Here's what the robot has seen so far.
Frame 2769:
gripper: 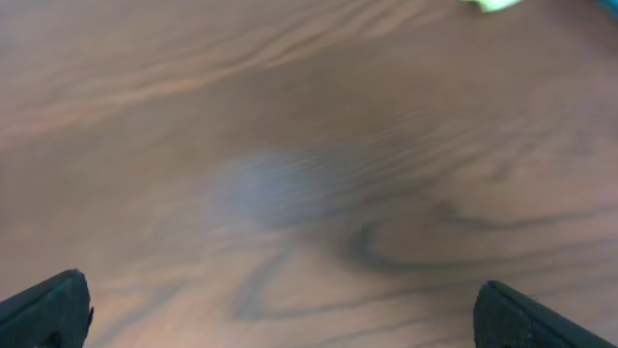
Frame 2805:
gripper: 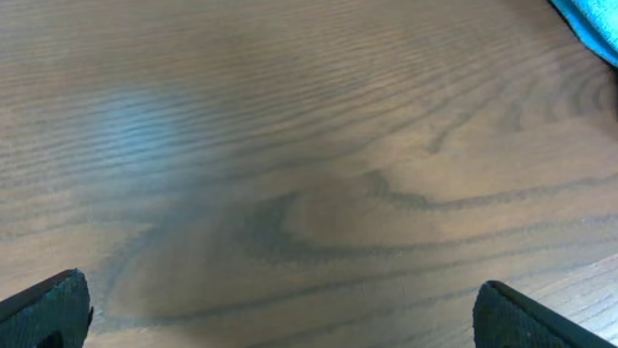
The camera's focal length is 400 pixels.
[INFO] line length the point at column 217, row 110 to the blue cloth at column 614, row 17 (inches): 12.8
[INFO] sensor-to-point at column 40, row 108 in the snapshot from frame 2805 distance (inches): 8.4
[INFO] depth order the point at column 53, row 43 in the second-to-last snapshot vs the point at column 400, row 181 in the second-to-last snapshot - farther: point at column 53, row 43 in the second-to-last snapshot
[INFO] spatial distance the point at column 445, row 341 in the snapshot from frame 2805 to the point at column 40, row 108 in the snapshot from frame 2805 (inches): 10.1
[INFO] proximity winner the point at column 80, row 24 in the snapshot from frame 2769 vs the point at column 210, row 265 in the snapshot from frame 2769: point at column 210, row 265 in the snapshot from frame 2769
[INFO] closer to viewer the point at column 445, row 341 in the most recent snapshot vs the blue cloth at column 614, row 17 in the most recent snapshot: point at column 445, row 341 in the most recent snapshot
